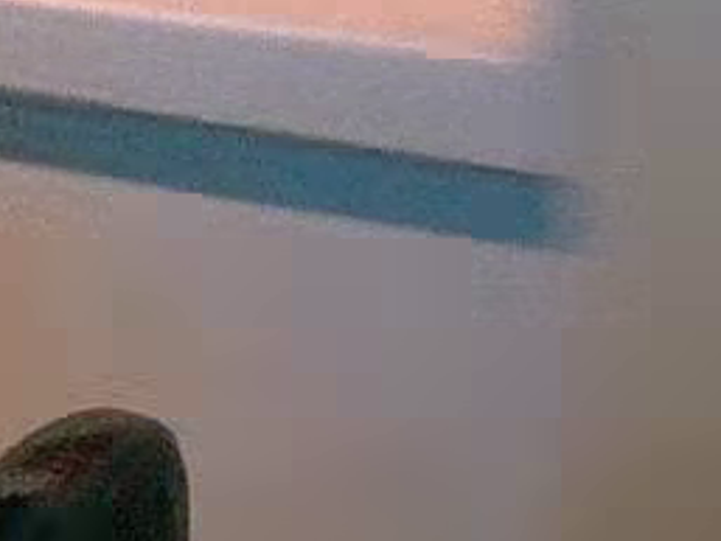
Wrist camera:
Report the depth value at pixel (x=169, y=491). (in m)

0.100m

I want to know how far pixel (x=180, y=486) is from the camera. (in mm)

104mm

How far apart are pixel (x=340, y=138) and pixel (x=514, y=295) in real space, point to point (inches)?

3.1in

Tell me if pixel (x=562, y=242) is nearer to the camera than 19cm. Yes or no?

No

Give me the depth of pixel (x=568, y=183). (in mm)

348mm

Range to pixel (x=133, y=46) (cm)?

38.2cm

